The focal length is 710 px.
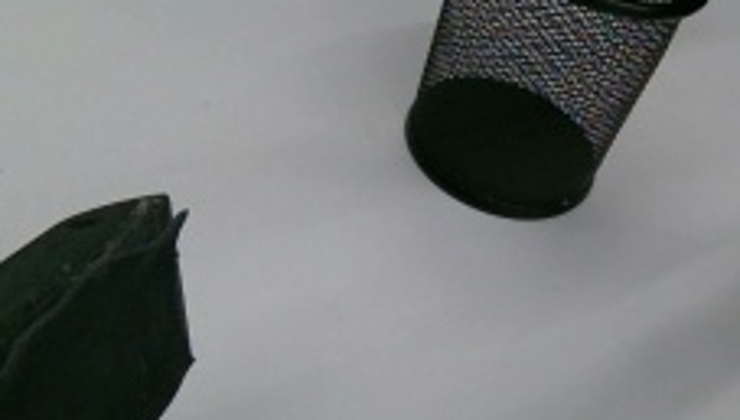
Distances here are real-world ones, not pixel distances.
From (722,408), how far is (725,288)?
5.9cm

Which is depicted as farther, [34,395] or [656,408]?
[656,408]

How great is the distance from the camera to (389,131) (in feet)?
0.965

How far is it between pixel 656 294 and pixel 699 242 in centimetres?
4.3

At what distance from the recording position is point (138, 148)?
262 mm

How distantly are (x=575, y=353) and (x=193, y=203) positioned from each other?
0.452ft

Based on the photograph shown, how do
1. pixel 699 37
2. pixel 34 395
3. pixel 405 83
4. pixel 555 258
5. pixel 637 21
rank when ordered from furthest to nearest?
1. pixel 699 37
2. pixel 405 83
3. pixel 555 258
4. pixel 637 21
5. pixel 34 395

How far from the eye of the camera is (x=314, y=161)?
274 mm

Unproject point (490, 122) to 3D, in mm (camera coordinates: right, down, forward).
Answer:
(43, -31, 246)

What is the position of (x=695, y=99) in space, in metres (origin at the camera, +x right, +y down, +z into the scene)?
(0.175, -0.060, 0.359)

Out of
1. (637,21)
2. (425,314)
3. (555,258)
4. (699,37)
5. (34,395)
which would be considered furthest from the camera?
(699,37)

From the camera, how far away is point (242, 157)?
26.8 cm

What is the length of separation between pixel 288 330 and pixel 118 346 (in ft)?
0.467

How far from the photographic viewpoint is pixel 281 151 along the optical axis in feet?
0.900

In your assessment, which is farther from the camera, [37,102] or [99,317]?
[37,102]

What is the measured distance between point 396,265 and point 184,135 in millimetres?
92

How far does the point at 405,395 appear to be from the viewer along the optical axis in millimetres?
211

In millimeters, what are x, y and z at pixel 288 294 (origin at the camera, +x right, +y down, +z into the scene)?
(-25, 27, 229)

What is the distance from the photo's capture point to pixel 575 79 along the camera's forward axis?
0.736ft

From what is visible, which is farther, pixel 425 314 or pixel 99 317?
pixel 425 314

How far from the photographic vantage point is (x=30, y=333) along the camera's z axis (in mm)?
67

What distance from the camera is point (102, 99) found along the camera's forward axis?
0.905ft

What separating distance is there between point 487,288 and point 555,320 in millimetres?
26
